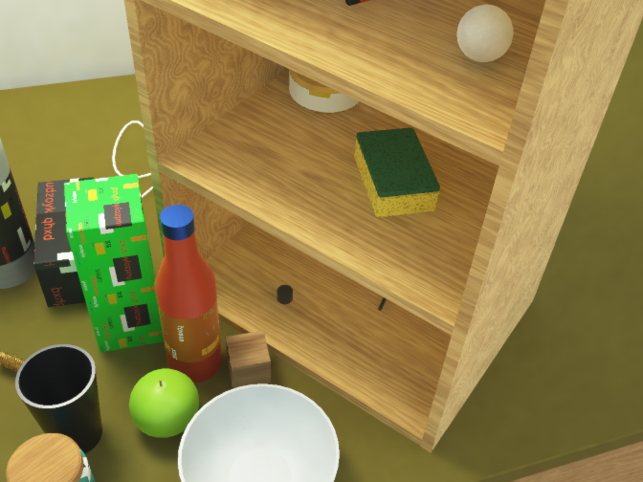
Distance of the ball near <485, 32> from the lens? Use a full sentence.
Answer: The estimated depth of the ball near <485, 32> from the camera is 0.562 meters.
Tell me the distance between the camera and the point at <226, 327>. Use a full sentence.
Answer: Looking through the camera, the point at <226, 327> is about 0.909 meters away.
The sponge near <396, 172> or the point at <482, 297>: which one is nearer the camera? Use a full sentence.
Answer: In the depth comparison of the sponge near <396, 172> and the point at <482, 297>, the closer one is the point at <482, 297>.
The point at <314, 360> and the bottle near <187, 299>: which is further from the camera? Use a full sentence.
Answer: In this photo, of the point at <314, 360> and the bottle near <187, 299>, the more distant one is the point at <314, 360>.
